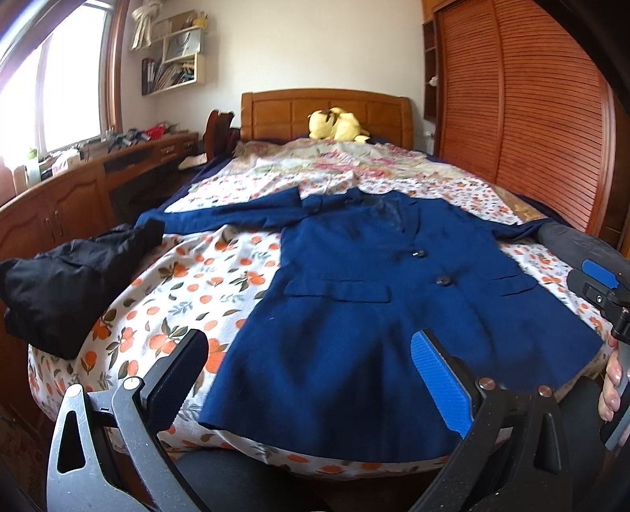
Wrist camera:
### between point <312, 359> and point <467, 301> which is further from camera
point <467, 301>

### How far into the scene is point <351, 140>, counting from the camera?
63.0 inches

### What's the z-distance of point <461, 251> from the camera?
16.0 inches

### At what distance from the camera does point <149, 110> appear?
57.9 inches

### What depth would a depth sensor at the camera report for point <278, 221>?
18.6 inches

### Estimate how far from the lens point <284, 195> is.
20.7 inches

